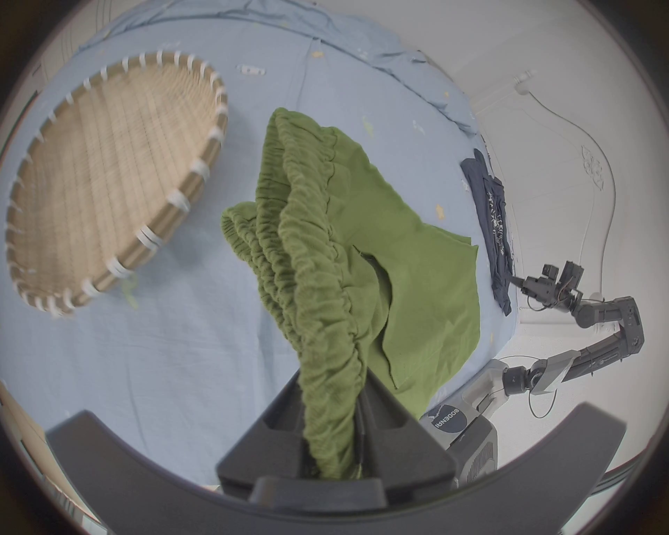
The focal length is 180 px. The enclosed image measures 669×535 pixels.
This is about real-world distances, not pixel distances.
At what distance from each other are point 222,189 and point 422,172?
37.7 centimetres

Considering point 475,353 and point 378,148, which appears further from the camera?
point 475,353

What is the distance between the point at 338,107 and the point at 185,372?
17.21 inches

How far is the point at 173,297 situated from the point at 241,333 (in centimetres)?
7.7

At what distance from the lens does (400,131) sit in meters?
0.33

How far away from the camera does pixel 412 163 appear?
1.071 ft

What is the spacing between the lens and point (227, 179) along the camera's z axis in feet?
0.55

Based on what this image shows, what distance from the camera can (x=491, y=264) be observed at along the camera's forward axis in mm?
466

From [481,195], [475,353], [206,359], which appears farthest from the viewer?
[481,195]

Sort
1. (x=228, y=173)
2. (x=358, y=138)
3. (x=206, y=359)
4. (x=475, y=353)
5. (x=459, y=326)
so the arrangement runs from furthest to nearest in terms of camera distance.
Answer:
(x=475, y=353) → (x=459, y=326) → (x=358, y=138) → (x=228, y=173) → (x=206, y=359)

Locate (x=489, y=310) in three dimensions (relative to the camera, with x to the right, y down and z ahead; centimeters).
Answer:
(47.9, 13.3, 44.3)

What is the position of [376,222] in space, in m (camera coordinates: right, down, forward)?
(0.056, -0.059, 0.231)

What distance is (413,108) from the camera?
1.258 feet

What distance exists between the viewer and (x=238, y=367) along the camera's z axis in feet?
0.52

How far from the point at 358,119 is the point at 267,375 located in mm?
418

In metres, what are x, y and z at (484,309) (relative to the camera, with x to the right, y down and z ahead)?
(0.433, 0.121, 0.421)

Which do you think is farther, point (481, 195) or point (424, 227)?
point (481, 195)

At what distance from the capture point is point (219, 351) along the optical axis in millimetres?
152

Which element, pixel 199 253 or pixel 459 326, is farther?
pixel 459 326

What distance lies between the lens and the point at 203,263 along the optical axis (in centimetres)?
15.4

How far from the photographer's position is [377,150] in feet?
0.93

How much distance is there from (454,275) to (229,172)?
1.352ft

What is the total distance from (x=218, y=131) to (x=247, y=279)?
0.14 m
